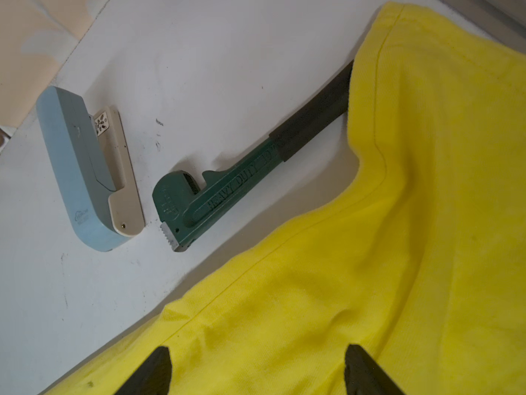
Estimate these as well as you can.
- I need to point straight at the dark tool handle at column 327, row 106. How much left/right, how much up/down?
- 52 millimeters right; 73 millimeters up
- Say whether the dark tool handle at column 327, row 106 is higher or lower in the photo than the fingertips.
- higher
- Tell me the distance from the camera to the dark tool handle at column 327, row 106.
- 180 millimeters
